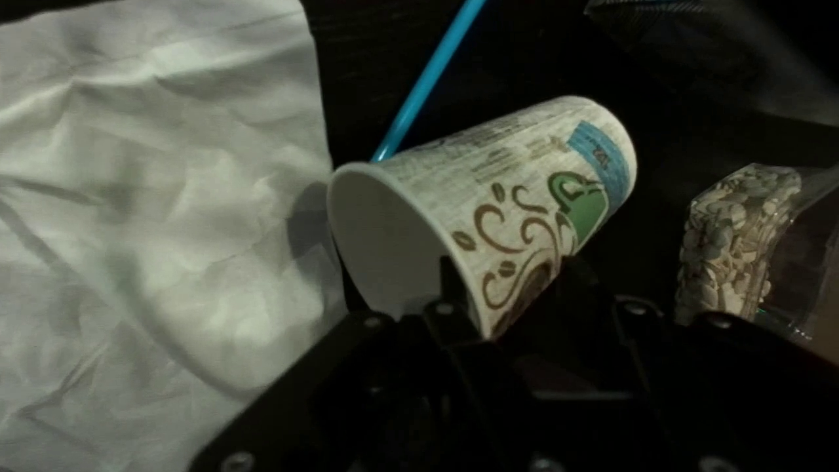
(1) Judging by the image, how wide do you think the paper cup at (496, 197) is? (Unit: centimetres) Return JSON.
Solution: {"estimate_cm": 6.9}
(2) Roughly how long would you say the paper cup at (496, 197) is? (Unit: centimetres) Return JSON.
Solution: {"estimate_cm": 12.7}
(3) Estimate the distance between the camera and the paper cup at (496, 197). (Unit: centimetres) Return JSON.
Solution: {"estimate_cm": 15.5}
